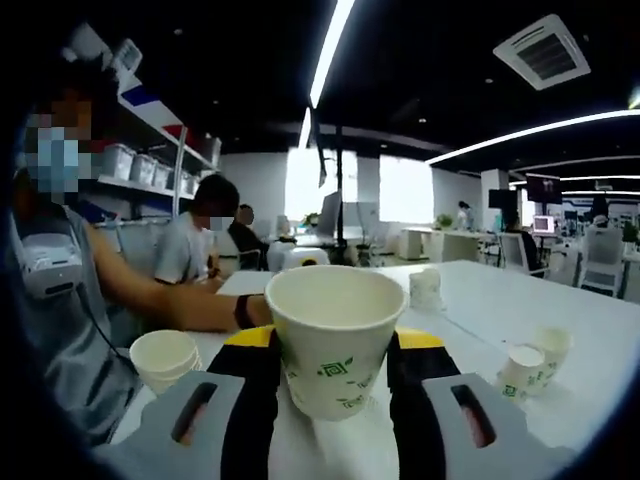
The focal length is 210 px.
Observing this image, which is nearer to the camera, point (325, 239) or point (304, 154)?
point (325, 239)

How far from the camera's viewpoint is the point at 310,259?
0.874ft

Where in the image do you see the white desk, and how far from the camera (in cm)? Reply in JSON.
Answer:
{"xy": [470, 310], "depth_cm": 42.4}

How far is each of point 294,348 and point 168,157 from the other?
3.00m

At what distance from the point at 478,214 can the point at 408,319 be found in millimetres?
6635

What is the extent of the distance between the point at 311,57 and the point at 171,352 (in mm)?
2804

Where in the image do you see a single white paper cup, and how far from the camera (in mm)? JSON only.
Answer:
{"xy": [335, 340], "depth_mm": 70}

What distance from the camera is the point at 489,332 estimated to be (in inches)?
12.06

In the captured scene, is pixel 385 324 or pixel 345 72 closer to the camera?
pixel 385 324

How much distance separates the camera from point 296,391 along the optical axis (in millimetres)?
91

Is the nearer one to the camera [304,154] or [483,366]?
[483,366]

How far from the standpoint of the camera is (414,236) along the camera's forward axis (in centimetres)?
451.6

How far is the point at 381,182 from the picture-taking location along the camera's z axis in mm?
5092

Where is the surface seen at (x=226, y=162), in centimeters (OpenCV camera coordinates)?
(-250.8, -174.7, 452.2)

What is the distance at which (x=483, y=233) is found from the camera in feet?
9.94

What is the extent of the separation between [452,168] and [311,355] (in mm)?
6697

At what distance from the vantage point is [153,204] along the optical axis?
191.6cm

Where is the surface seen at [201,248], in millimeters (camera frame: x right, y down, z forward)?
(-685, 76, 986)

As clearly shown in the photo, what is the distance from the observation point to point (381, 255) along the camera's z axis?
5.01 meters
